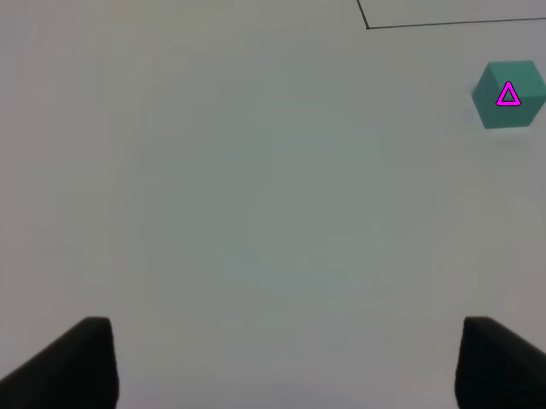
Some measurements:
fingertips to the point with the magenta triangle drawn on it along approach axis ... 27.4 cm
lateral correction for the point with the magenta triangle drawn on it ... Right
